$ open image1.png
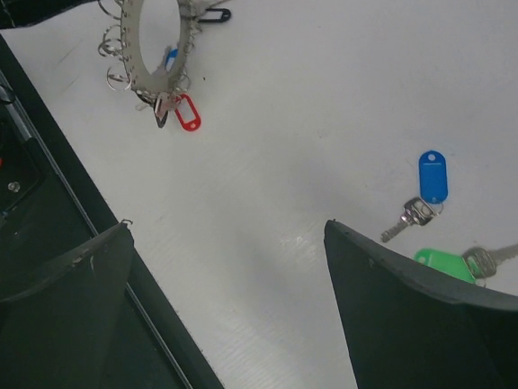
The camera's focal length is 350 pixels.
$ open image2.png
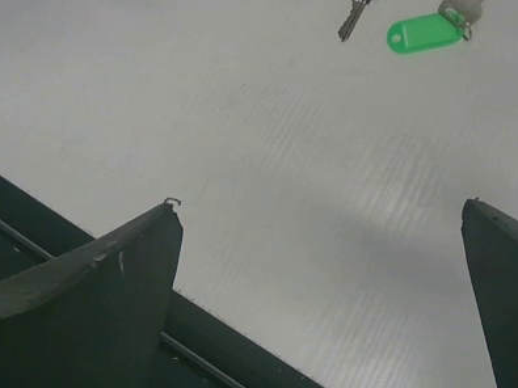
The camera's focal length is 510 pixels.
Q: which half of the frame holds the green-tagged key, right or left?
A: Right
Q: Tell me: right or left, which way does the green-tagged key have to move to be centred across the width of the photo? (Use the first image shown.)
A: Left
